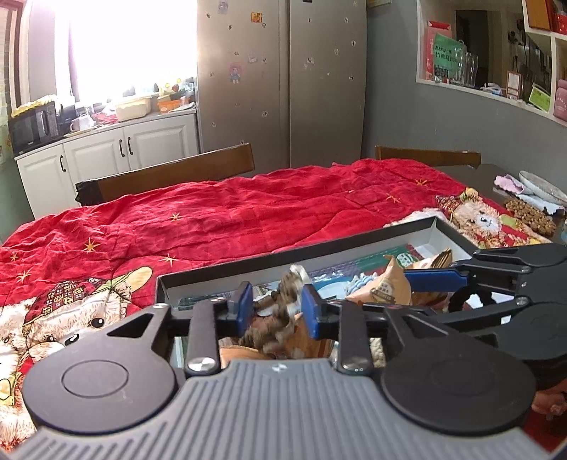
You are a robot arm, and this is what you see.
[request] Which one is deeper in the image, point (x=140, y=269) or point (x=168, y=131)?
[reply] Point (x=168, y=131)
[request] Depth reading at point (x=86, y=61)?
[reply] About 131.1 cm
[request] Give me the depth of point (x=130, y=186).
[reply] About 56.4 cm
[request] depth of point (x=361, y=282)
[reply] About 24.6 cm
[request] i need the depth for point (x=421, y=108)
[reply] About 107.3 cm
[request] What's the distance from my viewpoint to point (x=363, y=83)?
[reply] About 130.0 cm
